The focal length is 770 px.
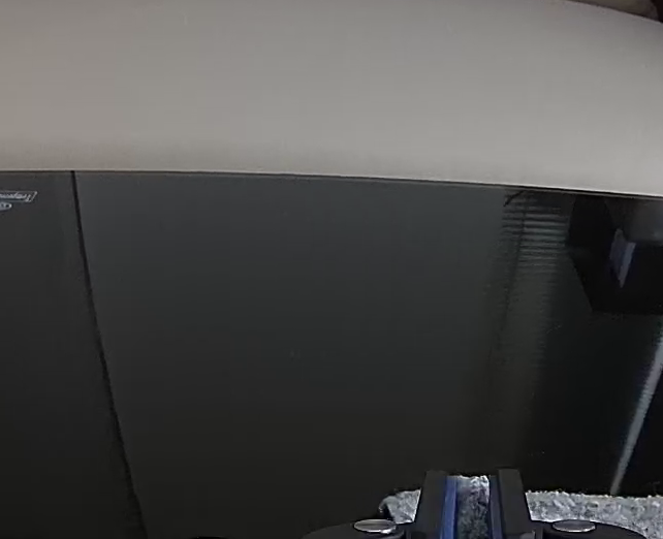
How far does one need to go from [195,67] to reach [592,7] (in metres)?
0.597

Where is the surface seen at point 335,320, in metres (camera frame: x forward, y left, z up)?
(0.299, -0.001, -0.020)

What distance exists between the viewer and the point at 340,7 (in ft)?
2.673

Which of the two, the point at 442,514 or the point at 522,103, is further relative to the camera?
the point at 522,103

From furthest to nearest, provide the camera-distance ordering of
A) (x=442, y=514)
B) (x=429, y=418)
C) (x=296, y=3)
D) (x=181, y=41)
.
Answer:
1. (x=296, y=3)
2. (x=181, y=41)
3. (x=429, y=418)
4. (x=442, y=514)

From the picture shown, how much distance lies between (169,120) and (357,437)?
1.150 ft

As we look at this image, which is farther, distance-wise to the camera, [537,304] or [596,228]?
[596,228]

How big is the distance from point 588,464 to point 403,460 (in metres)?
0.061

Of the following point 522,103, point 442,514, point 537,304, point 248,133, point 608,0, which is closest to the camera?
point 442,514

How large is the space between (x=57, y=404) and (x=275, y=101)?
0.364 metres

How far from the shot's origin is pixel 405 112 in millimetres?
570

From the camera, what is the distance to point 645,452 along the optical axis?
0.240 metres

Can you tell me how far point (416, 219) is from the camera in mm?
367

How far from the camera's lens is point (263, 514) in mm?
220

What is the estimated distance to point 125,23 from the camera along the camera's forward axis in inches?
28.92

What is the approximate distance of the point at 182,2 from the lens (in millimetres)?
810

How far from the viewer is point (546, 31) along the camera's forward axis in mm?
815

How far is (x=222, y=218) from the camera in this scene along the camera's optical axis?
1.190 ft

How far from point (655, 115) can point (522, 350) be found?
42.4 cm

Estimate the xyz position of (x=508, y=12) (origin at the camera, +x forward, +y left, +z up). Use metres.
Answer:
(0.865, -0.200, 0.306)

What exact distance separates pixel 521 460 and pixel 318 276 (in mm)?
123

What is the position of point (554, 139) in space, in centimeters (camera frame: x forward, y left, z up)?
(54.8, -16.1, 9.7)
